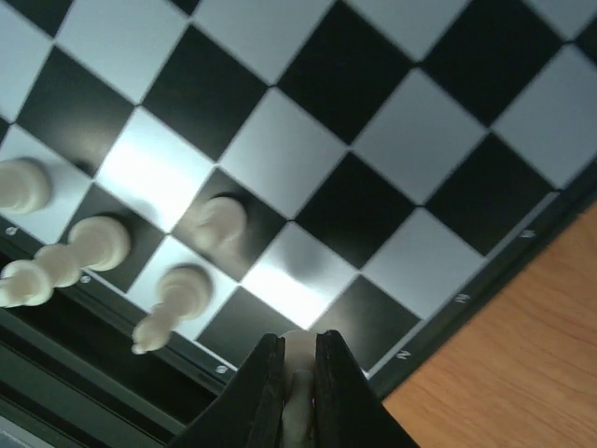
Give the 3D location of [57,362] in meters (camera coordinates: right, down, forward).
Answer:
(-0.117, 0.067, 0.174)

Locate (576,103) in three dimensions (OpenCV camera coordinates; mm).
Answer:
(87, -38, 114)

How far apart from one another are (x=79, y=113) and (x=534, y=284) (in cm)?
18.3

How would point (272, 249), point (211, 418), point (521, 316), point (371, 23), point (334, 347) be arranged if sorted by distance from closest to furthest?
point (211, 418) → point (334, 347) → point (371, 23) → point (272, 249) → point (521, 316)

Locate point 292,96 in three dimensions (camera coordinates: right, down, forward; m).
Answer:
(-0.002, -0.040, 0.116)

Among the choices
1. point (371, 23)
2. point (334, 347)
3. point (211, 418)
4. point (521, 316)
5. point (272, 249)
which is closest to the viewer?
point (211, 418)

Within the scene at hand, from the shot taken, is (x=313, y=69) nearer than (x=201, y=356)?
Yes

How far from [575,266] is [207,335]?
0.150m

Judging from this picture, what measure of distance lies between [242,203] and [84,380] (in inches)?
5.05

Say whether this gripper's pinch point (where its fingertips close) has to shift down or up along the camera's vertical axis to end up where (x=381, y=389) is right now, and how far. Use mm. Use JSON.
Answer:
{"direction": "down", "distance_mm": 34}

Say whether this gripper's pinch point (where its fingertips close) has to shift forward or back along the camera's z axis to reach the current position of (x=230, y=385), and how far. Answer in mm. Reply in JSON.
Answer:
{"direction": "back", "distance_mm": 30}

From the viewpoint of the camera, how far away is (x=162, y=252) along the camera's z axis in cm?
13.4

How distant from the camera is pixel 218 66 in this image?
0.376 feet

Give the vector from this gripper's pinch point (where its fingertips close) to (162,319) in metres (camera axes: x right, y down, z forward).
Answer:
(-0.044, -0.004, 0.019)

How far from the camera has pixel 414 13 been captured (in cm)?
10.8

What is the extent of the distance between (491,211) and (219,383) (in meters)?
0.123

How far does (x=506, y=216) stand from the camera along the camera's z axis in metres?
0.125

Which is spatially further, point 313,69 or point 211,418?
point 313,69

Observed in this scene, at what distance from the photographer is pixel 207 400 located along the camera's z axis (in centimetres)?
18.2

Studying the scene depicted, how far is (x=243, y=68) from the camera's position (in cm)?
11.4

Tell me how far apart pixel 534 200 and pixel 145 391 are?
186mm

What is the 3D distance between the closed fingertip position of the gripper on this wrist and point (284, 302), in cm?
4.3

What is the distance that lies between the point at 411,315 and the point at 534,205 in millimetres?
57

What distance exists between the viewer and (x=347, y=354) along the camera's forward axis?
7.8 cm

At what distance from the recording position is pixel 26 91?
119mm

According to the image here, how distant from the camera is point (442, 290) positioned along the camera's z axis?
0.439 ft
